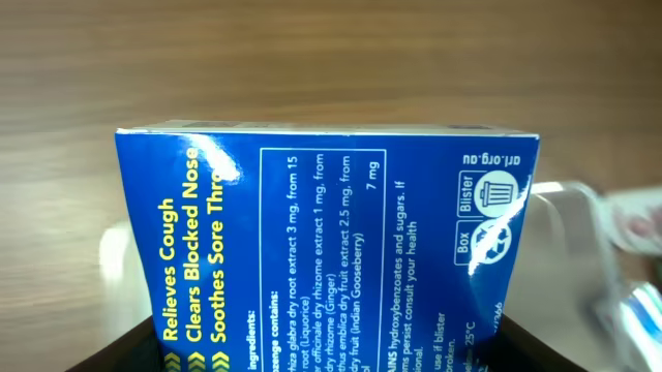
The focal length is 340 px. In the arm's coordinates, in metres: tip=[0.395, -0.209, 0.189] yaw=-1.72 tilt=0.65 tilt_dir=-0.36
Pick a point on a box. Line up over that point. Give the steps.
Box: pixel (327, 236)
Spot straight below the gripper: (329, 305)
Error right in the image ≈ -0.006 m
Error up in the image ≈ 0.019 m
Image right, in the arm's axes = (cos(yaw), sin(yaw)) = (cos(-1.72), sin(-1.72)) = (-0.149, -0.989)
Image up, in the arm's axes = (-sin(yaw), cos(yaw)) = (0.989, -0.149)
Move = error right · image right + error up · image up = -0.006 · (-0.149, -0.989) + 0.019 · (0.989, -0.149) = (0.020, 0.003) m
Goal = tip + move = (0.395, -0.209) + (0.020, 0.003) = (0.415, -0.206) m
Distance to move = √(0.020² + 0.003²) = 0.02022 m
Already lined up (within 0.02 m)? 0.02022 ≥ 0.02, so no
